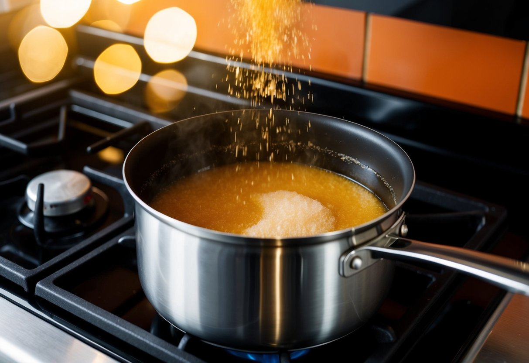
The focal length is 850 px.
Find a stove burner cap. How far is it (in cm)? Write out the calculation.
Position in the image: (60, 192)
Endpoints: (26, 195), (91, 189)
Apparent span = √((91 - 26)² + (195 - 189)²) = 65 px
True span ≈ 5.4 cm
Depth = focal length × true span / apparent span = 850 × 5.4 / 65 = 70.6 cm
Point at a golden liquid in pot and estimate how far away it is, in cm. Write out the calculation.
Position in the image: (269, 200)
Endpoints: (153, 198), (387, 208)
Apparent span = √((387 - 153)² + (208 - 198)²) = 234 px
True span ≈ 18.1 cm
Depth = focal length × true span / apparent span = 850 × 18.1 / 234 = 65.7 cm
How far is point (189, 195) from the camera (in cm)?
66.8
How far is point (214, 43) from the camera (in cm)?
86.9
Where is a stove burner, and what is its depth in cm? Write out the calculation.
Position in the image: (62, 204)
Endpoints: (19, 210), (107, 198)
Apparent span = √((107 - 19)² + (210 - 198)²) = 89 px
True span ≈ 7.3 cm
Depth = focal length × true span / apparent span = 850 × 7.3 / 89 = 69.7 cm
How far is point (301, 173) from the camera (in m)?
0.704
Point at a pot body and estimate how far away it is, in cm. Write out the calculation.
Position in the image: (263, 268)
Endpoints: (138, 247), (398, 217)
Apparent span = √((398 - 138)² + (247 - 217)²) = 262 px
True span ≈ 16.7 cm
Depth = focal length × true span / apparent span = 850 × 16.7 / 262 = 54.2 cm
